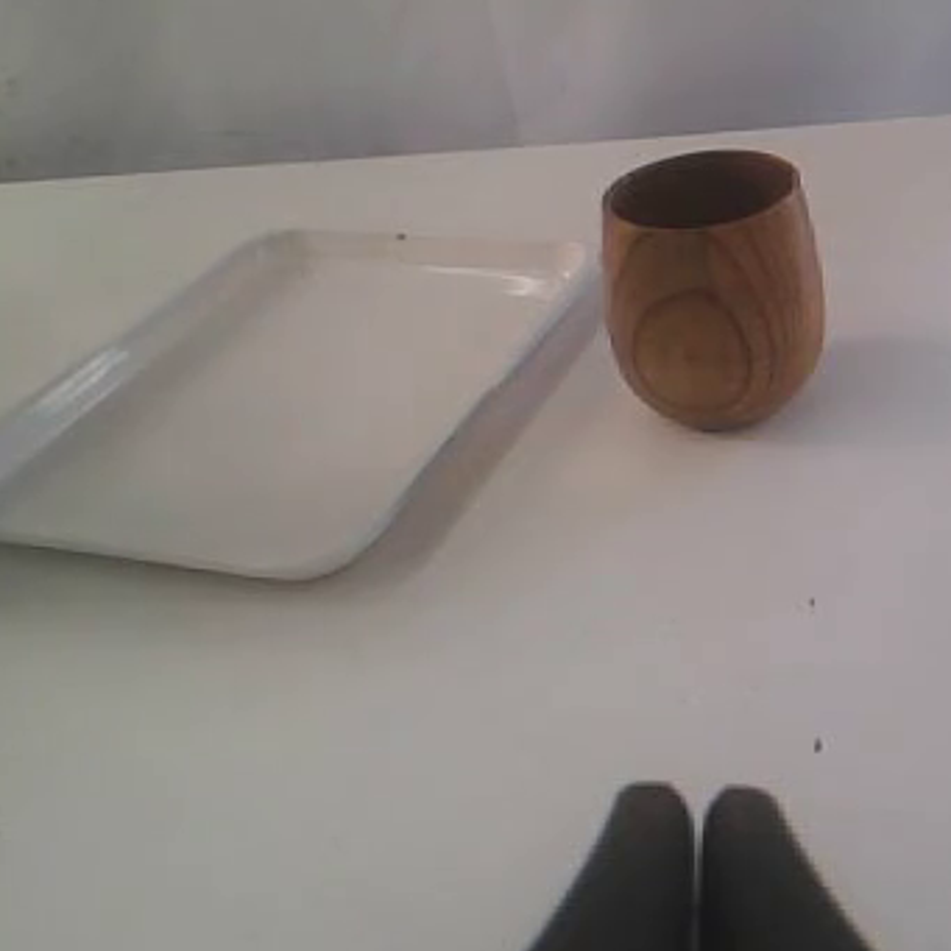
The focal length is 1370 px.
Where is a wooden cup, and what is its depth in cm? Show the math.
Pixel: (712, 291)
Edges: (713, 151), (713, 430)
Span in pixels = 430 - 151 = 279 px
Physical span ~ 9.9 cm
Depth = focal length * physical span / span in pixels = 1370 * 9.9 / 279 = 48.6 cm
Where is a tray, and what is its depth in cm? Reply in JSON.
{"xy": [263, 411], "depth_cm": 53.8}
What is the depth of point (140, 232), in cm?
72.1
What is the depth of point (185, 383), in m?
0.56
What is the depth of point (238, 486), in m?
0.49
